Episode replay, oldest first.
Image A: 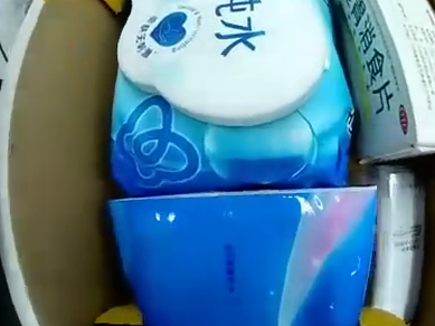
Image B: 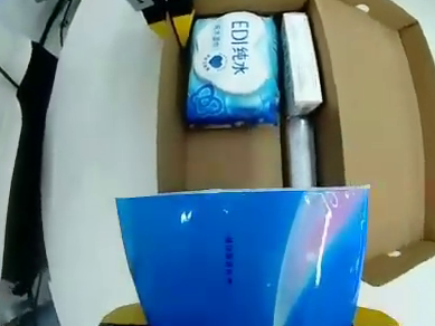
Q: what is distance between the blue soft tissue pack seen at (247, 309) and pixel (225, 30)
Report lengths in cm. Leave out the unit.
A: 25.1
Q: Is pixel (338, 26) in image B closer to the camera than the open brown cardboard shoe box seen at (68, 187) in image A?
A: no
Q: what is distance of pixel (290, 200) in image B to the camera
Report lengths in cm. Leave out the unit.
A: 6.4
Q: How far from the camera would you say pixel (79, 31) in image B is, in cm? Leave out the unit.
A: 33.3
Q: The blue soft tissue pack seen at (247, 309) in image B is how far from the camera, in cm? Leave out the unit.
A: 6.0
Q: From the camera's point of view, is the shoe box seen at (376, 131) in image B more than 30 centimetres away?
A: no
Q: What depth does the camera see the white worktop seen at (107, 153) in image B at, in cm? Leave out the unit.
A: 29.6
